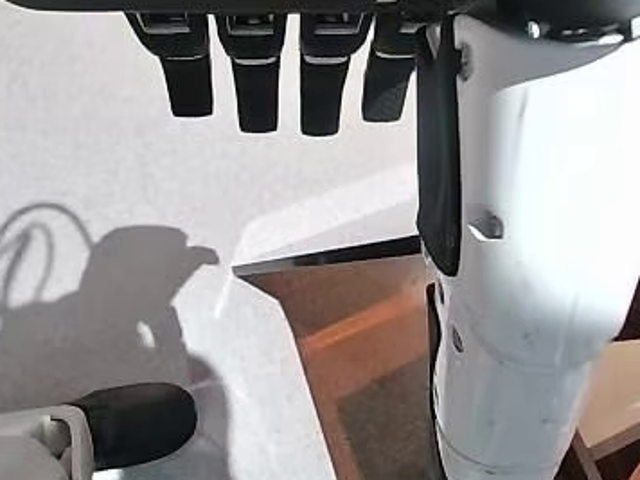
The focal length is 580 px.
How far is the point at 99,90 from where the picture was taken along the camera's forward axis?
605 mm

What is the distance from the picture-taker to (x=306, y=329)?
2.017 feet

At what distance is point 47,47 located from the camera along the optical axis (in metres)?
0.598

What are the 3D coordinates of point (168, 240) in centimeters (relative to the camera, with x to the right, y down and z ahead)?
(-15.5, -0.1, 59.1)

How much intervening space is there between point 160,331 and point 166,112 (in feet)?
0.773

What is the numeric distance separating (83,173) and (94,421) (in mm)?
236

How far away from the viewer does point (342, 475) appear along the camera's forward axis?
593 mm

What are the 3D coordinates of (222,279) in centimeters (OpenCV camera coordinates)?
(-10.1, 3.9, 60.1)

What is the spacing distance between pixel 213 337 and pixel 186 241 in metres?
0.099

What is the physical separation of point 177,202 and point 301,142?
0.166 m

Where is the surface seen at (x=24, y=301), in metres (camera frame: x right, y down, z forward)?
(-0.270, 0.055, 0.531)

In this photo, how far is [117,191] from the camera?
0.585 metres

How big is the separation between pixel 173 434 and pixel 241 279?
0.516 ft

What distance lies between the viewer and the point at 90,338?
54.3 cm

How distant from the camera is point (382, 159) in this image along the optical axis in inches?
28.19

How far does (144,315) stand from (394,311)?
0.872 ft

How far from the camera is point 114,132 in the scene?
59.9 cm

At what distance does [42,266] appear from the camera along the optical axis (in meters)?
0.543
